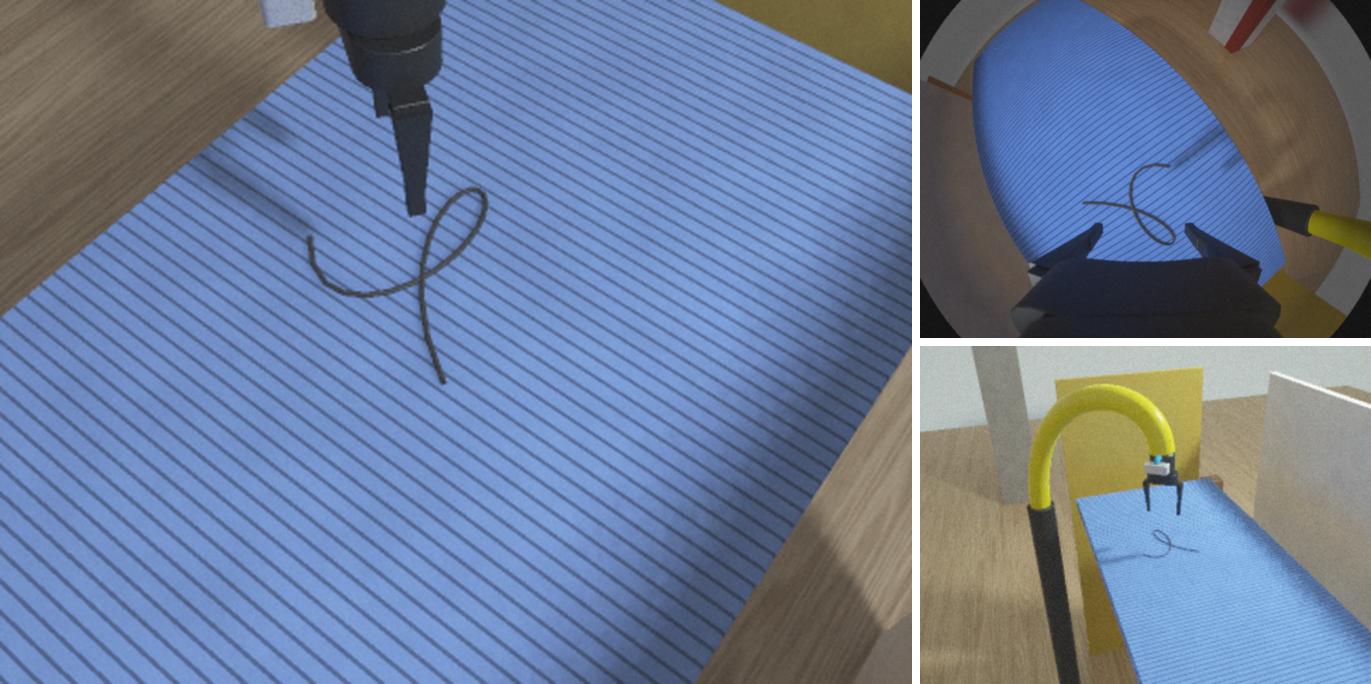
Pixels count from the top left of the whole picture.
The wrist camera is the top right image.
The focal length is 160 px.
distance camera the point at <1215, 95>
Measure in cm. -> About 116.7 centimetres.
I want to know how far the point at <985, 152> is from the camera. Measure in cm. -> About 24.7 centimetres.
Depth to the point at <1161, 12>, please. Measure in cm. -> About 120.3 centimetres.
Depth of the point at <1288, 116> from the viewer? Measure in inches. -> About 45.8 inches.
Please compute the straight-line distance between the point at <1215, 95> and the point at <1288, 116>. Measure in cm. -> About 102.0 centimetres.
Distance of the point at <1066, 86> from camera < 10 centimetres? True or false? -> False.
